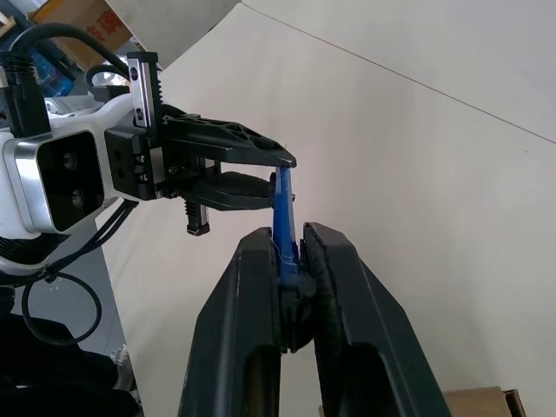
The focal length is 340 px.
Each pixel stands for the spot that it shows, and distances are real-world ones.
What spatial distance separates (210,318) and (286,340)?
1.7cm

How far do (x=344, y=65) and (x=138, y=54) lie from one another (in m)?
0.308

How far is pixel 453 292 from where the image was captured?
0.746ft

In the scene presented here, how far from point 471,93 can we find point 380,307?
309 mm

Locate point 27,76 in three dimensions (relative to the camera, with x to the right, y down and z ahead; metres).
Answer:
(-0.103, -0.056, 0.144)

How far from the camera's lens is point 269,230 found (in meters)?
0.093

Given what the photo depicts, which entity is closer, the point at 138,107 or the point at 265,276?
the point at 265,276

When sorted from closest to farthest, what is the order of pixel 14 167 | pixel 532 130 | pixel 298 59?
pixel 14 167
pixel 532 130
pixel 298 59

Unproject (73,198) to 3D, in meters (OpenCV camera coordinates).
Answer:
(-0.090, -0.004, 0.156)

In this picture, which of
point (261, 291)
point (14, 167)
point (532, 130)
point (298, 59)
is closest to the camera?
point (261, 291)

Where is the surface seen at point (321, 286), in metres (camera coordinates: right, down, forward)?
(0.010, 0.016, 0.072)

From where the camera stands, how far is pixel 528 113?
10.50 inches

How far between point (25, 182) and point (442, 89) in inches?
13.07

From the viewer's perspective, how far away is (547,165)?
24.1 cm

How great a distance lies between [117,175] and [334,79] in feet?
1.009

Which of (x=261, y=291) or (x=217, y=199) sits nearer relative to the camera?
(x=261, y=291)

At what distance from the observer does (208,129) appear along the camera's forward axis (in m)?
0.168

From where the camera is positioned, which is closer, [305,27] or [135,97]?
[135,97]

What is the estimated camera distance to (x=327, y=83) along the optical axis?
0.409 meters

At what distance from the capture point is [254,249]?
3.00 inches

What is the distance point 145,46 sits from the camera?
2.982 feet

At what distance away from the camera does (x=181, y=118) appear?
18.5cm
